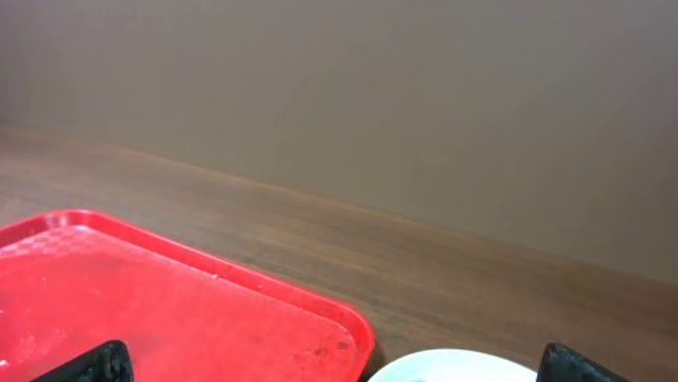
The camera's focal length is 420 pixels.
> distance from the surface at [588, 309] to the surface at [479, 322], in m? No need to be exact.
0.15 meters
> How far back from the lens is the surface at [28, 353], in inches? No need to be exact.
12 inches
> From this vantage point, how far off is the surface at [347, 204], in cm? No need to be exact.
66 centimeters
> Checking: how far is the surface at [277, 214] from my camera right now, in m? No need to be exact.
0.60 meters
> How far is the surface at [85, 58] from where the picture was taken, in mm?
739 millimeters
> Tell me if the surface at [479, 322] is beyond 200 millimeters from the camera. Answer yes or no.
yes
